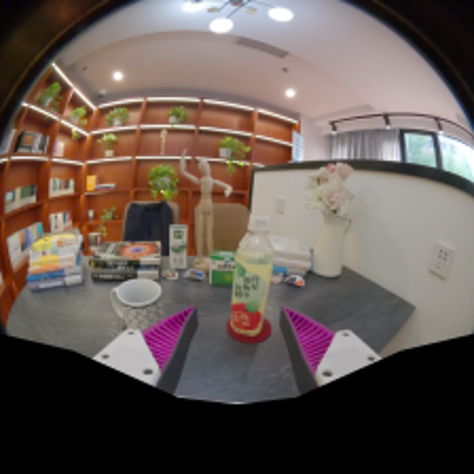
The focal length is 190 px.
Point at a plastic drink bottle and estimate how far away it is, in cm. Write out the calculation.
Location: (254, 257)
Opposite edges: (233, 274), (269, 277)
Size in the image = sqrt((269 - 233)**2 + (277 - 274)**2) = 36 px
Real size ~ 5.3 cm
Distance from the camera = focal length * real size / size in the image = 190 * 5.3 / 36 = 28.0 cm
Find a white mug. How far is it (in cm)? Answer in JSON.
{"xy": [140, 295], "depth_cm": 26.4}
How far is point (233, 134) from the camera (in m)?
2.309
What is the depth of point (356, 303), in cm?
40.0
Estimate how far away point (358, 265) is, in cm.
59.2
